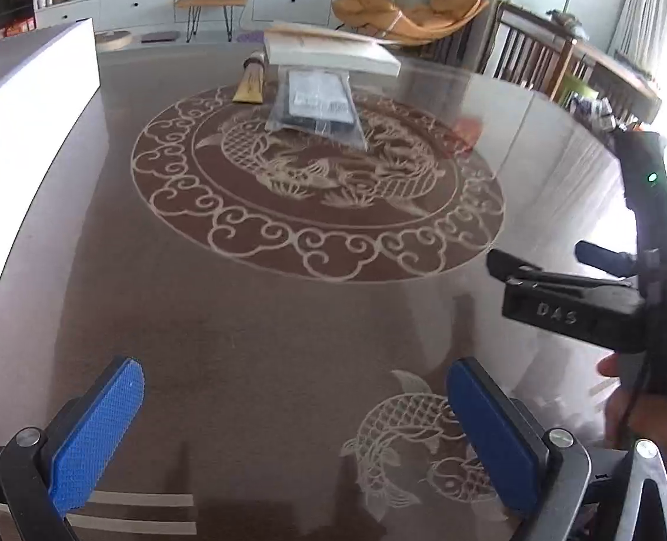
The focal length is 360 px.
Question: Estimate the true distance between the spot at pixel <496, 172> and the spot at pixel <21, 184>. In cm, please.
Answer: Approx. 46.5 centimeters.

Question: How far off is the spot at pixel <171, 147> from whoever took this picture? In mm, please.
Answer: Approx. 293 millimeters.

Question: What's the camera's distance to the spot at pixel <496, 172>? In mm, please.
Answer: Approx. 374 millimeters.

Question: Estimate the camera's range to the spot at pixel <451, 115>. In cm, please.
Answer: Approx. 46.0 centimeters.

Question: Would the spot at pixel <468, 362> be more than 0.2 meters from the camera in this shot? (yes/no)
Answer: No.

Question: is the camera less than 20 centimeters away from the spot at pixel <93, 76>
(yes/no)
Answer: No.

